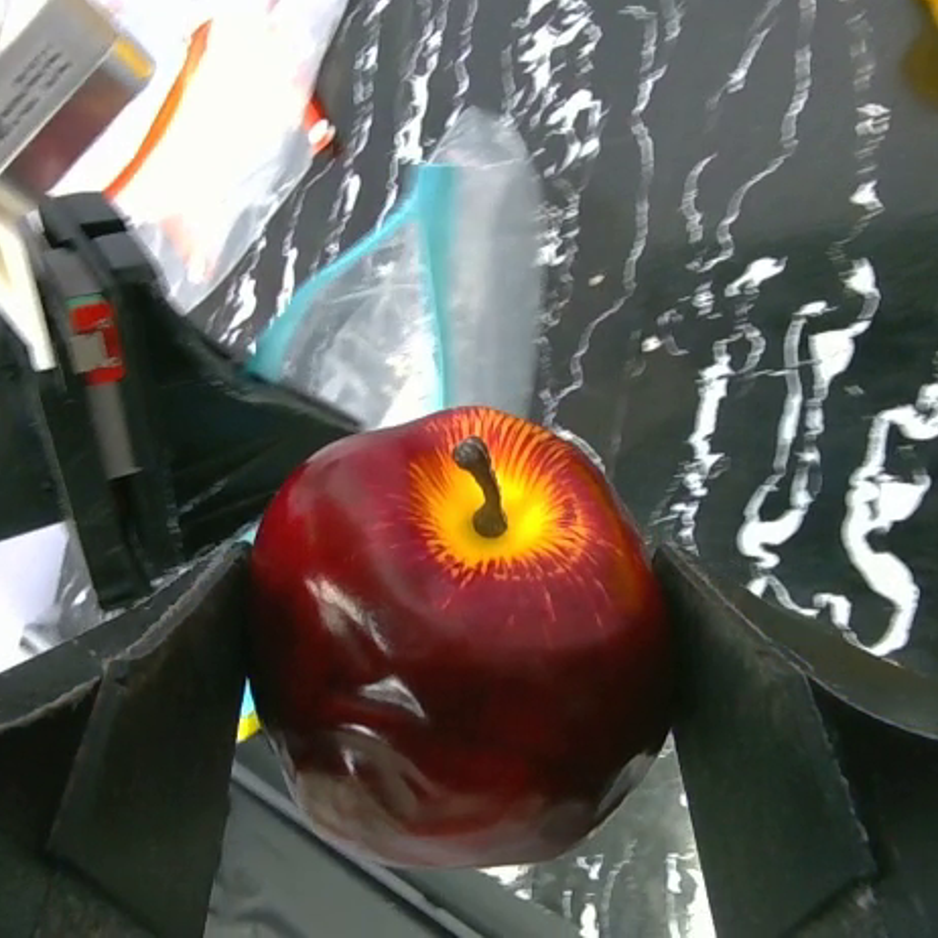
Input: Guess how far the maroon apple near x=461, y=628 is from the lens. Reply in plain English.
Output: Roughly 10.8 centimetres from the viewpoint.
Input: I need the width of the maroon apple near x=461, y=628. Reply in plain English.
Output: About 6.5 centimetres.
